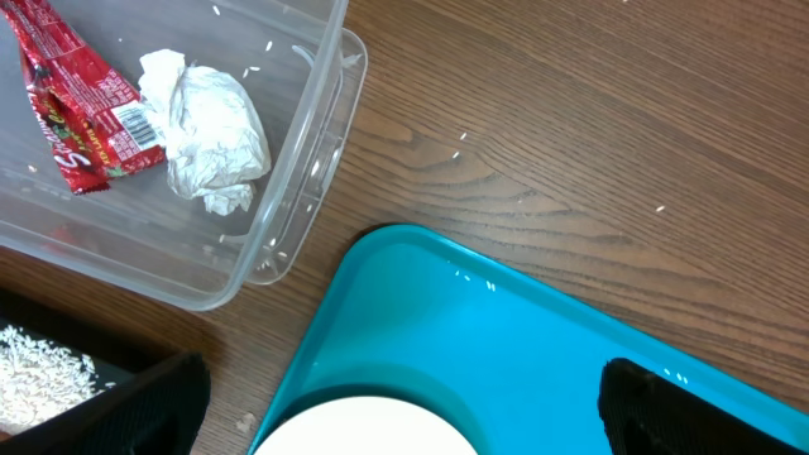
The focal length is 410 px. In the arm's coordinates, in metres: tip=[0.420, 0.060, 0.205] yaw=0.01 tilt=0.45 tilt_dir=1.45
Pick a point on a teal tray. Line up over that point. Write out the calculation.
Teal tray: pixel (443, 333)
Going straight down, the gripper lands at: (386, 270)
Offset right in the picture ≈ 0.043 m
Offset up in the picture ≈ -0.046 m
Picture right, in the arm's axes = (cos(yaw), sin(yaw)) = (cos(0.01), sin(0.01)) = (1.000, 0.010)
Picture up, in the arm's axes = (-sin(yaw), cos(yaw)) = (-0.010, 1.000)
Move = offset right · picture right + offset up · picture up = 0.043 · (1.000, 0.010) + (-0.046) · (-0.010, 1.000) = (0.043, -0.046) m
Goal = tip + move = (0.420, 0.060) + (0.043, -0.046) = (0.463, 0.014) m
Distance to move = √(0.043² + (-0.046)²) = 0.063 m
Already lined up (within 0.02 m)? 0.063 ≥ 0.02, so no
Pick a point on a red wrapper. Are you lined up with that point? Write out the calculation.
Red wrapper: pixel (85, 101)
Going straight down, the gripper lands at: (386, 270)
Offset right in the picture ≈ -0.180 m
Offset up in the picture ≈ 0.105 m
Picture right, in the arm's axes = (cos(yaw), sin(yaw)) = (cos(0.01), sin(0.01)) = (1.000, 0.010)
Picture up, in the arm's axes = (-sin(yaw), cos(yaw)) = (-0.010, 1.000)
Move = offset right · picture right + offset up · picture up = -0.180 · (1.000, 0.010) + 0.105 · (-0.010, 1.000) = (-0.181, 0.103) m
Goal = tip + move = (0.420, 0.060) + (-0.181, 0.103) = (0.239, 0.163) m
Distance to move = √((-0.181)² + 0.103²) = 0.208 m
Lined up (within 0.02 m)? 0.208 ≥ 0.02, so no
